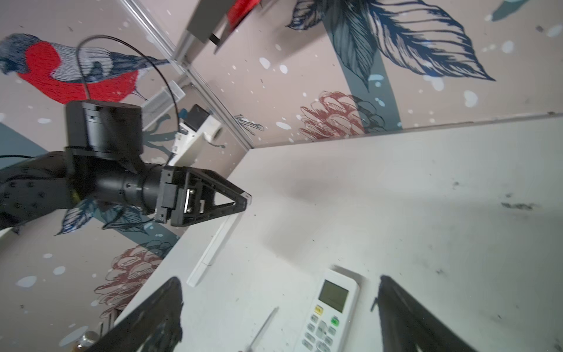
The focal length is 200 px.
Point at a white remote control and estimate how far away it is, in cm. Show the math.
Location: (323, 334)
Opposite edges: (309, 309), (349, 324)
Apparent span = sqrt((349 - 309)**2 + (324 - 309)**2) = 43 px
True span ~ 5.4 cm
Distance = focal length * true span / apparent span = 200 * 5.4 / 43 = 25.1 cm
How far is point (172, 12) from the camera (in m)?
0.592
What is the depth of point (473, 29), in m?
0.282
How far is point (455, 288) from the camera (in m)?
0.215
